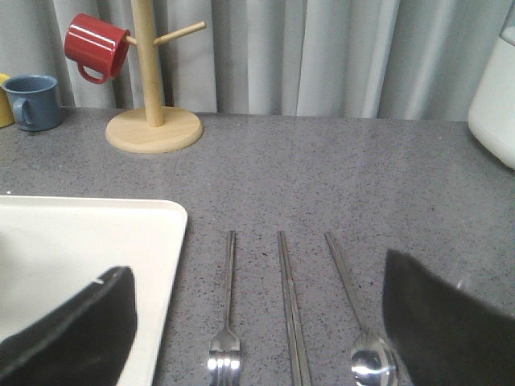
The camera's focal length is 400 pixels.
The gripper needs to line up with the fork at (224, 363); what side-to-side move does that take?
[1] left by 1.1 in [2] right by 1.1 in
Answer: [1]
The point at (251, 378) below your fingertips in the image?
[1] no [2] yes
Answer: [2]
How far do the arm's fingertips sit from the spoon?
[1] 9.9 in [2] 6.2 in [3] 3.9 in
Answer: [1]
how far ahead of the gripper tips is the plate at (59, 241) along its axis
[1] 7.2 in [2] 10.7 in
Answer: [2]
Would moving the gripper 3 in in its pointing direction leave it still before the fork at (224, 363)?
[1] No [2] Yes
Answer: [2]
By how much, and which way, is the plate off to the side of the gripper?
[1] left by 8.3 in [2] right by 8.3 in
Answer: [1]
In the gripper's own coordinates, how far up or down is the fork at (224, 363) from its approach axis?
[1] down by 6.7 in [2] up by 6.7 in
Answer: [1]
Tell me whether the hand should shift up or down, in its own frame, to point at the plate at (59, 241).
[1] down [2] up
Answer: [1]
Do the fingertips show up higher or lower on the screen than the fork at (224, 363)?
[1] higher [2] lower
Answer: [1]
